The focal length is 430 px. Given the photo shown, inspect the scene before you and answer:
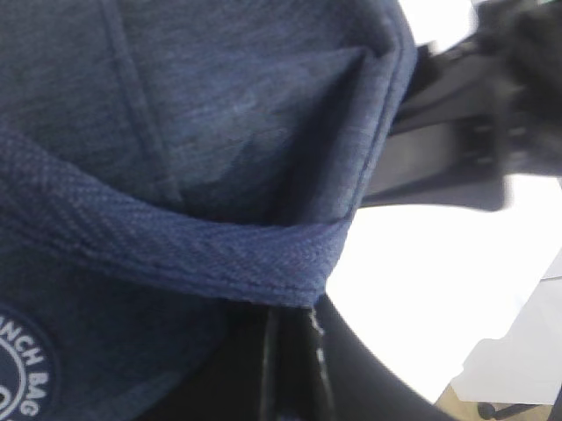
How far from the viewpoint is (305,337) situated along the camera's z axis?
0.289 feet

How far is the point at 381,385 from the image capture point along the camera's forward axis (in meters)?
0.070

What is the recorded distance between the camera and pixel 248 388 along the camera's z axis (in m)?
0.069

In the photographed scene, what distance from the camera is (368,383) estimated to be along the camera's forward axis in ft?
0.231

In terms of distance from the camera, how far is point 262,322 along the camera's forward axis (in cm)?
9.1

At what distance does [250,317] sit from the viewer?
0.306ft

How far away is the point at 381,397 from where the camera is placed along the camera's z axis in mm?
66

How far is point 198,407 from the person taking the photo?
0.063 m
